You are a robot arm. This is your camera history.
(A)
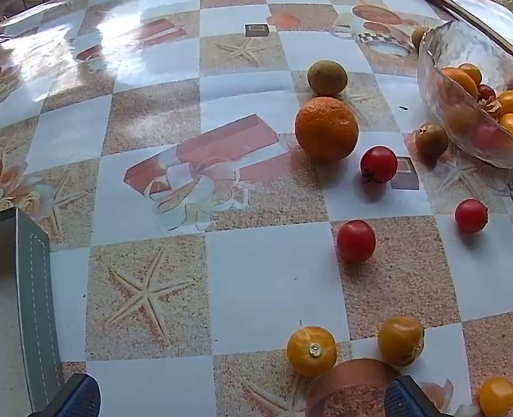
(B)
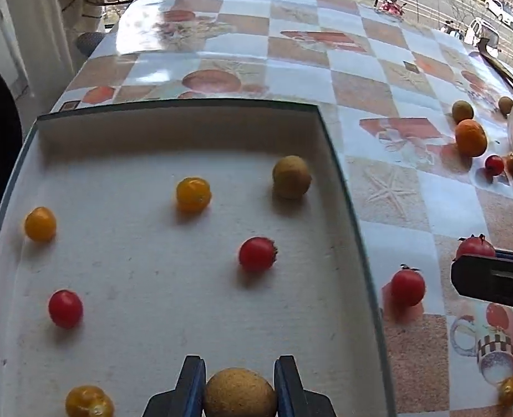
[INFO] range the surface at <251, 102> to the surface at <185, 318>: 154 millimeters
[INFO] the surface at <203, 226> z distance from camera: 207 millimeters
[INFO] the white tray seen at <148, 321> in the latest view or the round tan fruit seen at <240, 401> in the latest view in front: the round tan fruit
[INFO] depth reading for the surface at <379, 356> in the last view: 148 millimeters
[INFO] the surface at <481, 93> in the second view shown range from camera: 394 millimeters
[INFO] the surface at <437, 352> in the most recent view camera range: 181 millimeters
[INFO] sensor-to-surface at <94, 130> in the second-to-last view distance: 218 millimeters
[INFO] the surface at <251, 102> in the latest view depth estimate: 239 millimeters
